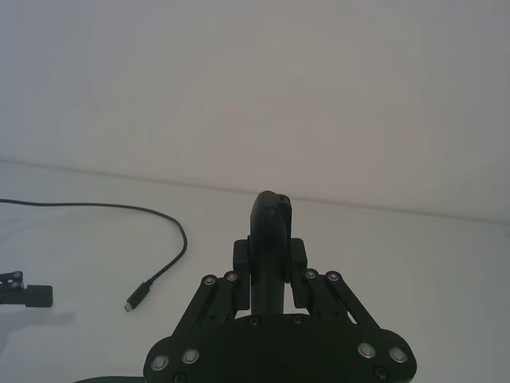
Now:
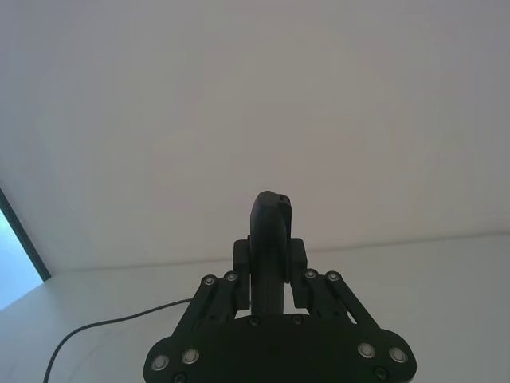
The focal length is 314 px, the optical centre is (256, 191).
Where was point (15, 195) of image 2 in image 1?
out of view
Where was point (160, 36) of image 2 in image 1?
out of view
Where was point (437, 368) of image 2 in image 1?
hidden
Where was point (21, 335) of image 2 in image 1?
out of view
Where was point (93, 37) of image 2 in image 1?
out of view
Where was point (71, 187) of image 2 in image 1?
out of view
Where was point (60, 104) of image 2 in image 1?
out of view
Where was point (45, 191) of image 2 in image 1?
out of view
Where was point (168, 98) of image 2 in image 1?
out of view
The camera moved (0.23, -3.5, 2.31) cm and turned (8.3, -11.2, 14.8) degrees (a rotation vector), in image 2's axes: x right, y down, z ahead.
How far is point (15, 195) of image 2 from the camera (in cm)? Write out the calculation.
Match in image 1: out of view, so can't triangulate
Depth by eye ≈ 71.3 cm
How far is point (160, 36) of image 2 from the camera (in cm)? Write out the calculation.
Match in image 1: out of view, so can't triangulate
Depth by eye ≈ 49.8 cm
